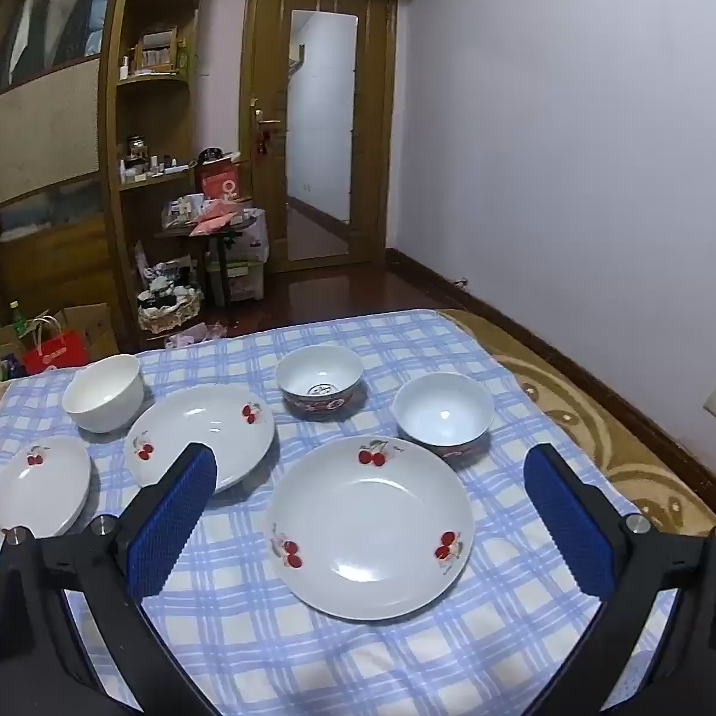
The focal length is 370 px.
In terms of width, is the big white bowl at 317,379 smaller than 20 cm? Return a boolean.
True
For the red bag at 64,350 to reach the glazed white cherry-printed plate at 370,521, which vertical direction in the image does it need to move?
Down.
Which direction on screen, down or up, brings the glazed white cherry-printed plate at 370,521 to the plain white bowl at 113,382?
Up.
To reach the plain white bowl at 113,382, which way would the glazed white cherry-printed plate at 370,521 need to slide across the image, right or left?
Left.
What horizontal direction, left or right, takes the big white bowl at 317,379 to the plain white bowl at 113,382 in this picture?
Left.
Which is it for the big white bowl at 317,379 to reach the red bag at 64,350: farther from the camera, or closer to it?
Farther.
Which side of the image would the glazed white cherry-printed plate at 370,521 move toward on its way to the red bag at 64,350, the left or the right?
Left.
